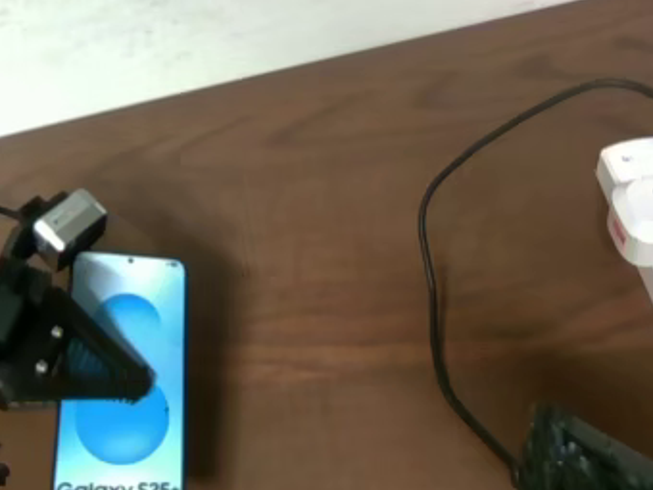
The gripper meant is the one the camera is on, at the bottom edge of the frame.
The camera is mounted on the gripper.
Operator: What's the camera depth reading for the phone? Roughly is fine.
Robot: approx. 36 centimeters
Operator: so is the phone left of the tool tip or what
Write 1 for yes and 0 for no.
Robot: 1
